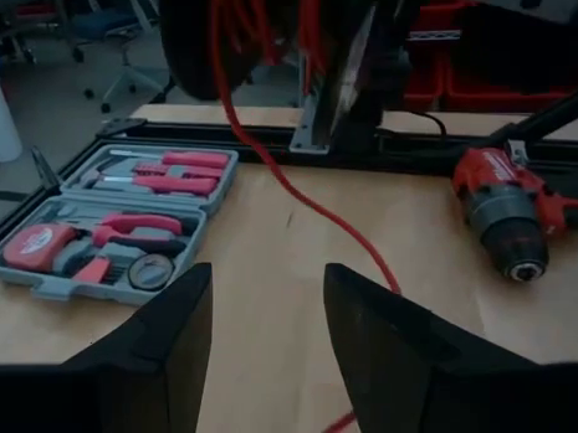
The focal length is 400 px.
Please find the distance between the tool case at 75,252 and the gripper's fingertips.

approximately 0.340 m

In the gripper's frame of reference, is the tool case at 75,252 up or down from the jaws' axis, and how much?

down by 0.120 m

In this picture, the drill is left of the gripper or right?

right

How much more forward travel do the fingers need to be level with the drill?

approximately 0.232 m

